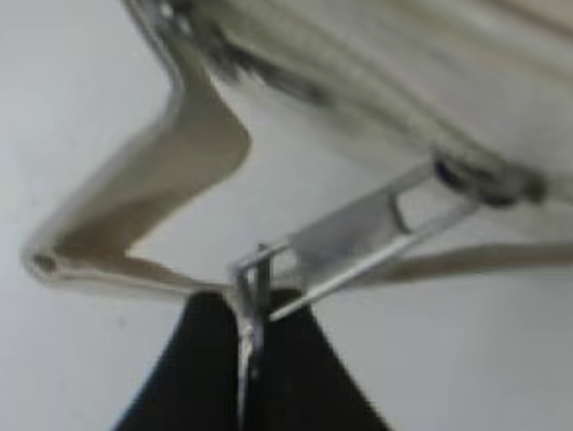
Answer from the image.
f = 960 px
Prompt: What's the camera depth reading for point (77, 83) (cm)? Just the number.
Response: 21.6

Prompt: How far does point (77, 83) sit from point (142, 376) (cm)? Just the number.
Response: 6.7

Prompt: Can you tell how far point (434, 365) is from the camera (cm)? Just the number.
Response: 19.0

